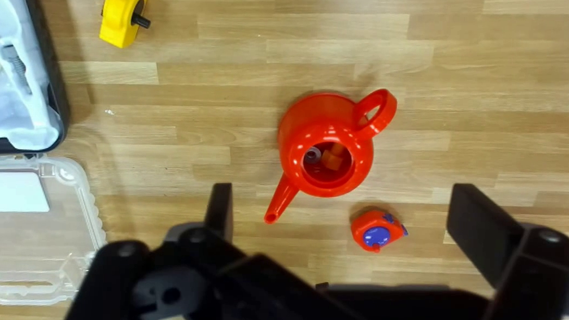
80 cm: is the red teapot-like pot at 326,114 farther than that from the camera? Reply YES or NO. NO
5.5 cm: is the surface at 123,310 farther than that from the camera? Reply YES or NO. YES
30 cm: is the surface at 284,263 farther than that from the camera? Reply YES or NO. YES
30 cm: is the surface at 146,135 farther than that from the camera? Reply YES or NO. YES
